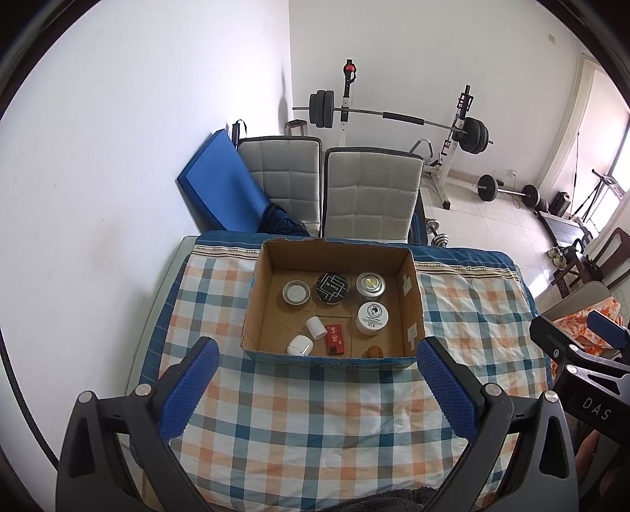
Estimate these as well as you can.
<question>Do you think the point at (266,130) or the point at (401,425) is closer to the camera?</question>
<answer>The point at (401,425)</answer>
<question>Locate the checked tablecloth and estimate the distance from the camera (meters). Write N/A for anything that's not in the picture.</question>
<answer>(315,413), 0.420 m</answer>
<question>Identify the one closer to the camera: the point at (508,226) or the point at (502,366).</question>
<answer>The point at (502,366)</answer>
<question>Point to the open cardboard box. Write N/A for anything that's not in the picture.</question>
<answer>(256,311)</answer>
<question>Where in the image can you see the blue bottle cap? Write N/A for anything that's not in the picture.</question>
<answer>N/A</answer>
